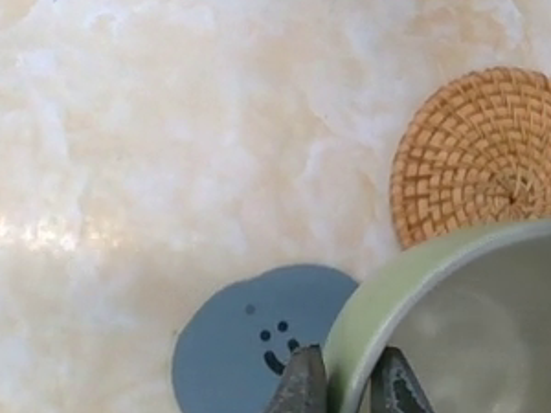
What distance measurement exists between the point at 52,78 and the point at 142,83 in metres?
0.03

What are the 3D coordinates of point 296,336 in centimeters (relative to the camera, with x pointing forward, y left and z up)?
(30.4, -0.9, -5.0)

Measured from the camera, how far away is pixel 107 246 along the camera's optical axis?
0.30 metres

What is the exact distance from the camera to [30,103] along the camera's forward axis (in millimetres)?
296

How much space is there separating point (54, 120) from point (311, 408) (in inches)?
8.39

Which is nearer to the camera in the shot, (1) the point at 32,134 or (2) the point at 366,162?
(1) the point at 32,134

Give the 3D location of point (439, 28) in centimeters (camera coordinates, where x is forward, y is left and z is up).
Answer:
(32.7, -6.8, 7.3)

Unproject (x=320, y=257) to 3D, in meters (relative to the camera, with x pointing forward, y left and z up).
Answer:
(0.310, -0.018, -0.020)

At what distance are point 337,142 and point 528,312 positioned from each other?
0.16 m

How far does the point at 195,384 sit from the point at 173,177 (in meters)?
0.08

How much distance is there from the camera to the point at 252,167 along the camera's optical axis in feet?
1.01

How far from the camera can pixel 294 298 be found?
305 millimetres

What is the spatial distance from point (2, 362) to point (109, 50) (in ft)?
0.39

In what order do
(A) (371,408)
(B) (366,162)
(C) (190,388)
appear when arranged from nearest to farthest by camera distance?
(A) (371,408)
(C) (190,388)
(B) (366,162)

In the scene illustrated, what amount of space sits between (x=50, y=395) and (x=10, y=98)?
106 mm

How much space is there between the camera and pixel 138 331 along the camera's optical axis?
11.65 inches

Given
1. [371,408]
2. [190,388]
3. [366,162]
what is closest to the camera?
[371,408]

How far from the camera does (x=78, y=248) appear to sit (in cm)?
29.5

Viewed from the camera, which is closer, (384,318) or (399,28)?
(384,318)

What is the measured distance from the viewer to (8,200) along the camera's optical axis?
292 mm

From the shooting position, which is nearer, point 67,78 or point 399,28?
point 67,78

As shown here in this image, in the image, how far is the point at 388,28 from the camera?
1.060 feet

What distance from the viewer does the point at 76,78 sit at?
30.0 centimetres
